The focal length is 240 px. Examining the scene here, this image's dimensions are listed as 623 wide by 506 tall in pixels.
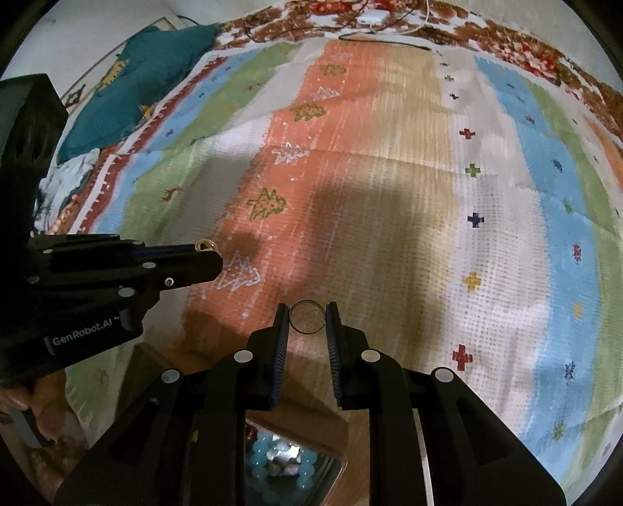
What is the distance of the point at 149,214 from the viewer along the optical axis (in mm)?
251

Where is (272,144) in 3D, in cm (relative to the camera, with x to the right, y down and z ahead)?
(-4.4, -12.7, 25.1)

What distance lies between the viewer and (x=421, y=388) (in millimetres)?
65

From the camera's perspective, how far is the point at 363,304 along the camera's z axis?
16.6 centimetres

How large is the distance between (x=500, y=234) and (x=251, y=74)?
474 mm

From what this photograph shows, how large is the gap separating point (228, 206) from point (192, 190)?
6.6 centimetres

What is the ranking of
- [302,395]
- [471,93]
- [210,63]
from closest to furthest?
[302,395], [471,93], [210,63]

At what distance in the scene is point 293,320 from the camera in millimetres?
171

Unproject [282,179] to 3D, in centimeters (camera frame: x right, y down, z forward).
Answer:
(-2.7, -7.5, 22.6)

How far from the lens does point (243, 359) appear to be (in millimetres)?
76

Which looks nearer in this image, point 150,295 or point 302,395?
point 150,295

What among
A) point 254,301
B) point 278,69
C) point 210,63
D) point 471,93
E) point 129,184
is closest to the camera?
point 254,301

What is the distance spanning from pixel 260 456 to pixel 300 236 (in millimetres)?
180

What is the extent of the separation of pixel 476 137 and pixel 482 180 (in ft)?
0.220

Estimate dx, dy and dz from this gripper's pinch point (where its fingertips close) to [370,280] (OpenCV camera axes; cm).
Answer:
(4.3, -1.8, 4.3)

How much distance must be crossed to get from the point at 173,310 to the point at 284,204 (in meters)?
0.143

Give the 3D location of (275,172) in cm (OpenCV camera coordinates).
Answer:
(-3.6, -8.4, 23.2)

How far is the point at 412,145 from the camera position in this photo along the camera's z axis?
0.695 feet

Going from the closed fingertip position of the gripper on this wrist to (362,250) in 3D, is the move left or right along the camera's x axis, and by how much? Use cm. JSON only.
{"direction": "right", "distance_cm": 3.9}

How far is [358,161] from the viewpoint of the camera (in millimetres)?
217

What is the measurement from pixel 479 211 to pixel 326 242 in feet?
0.464

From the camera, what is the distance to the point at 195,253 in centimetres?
12.3

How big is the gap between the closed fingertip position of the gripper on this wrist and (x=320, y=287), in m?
0.050

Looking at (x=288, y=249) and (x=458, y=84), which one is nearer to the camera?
(x=288, y=249)

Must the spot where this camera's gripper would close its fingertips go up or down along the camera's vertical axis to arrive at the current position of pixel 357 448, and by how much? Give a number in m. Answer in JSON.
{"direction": "down", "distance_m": 0.097}

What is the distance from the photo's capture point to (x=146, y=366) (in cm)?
11.1

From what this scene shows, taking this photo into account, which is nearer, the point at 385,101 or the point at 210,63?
the point at 385,101
